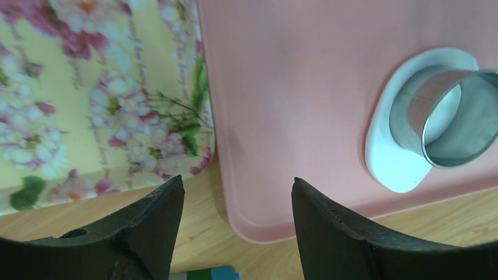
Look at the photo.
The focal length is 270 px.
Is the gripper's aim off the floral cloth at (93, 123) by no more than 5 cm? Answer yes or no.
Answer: no
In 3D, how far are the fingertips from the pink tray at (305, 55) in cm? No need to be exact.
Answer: roughly 9 cm
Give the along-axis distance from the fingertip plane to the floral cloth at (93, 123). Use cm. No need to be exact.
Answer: roughly 3 cm
